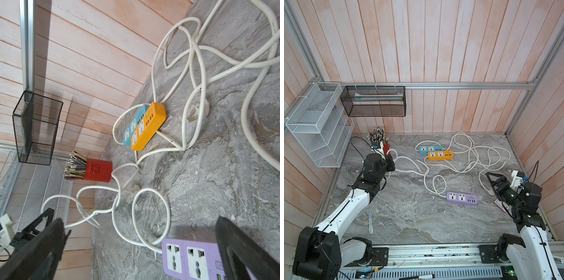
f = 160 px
In this image, the depth of the lilac strip @ (189,259) is roughly 0.23 meters.
The side of the gripper that the lilac strip @ (189,259) is on is the right.
Relative to where the jaws point in the wrist view, the lilac strip @ (189,259) is 0.17 meters down.
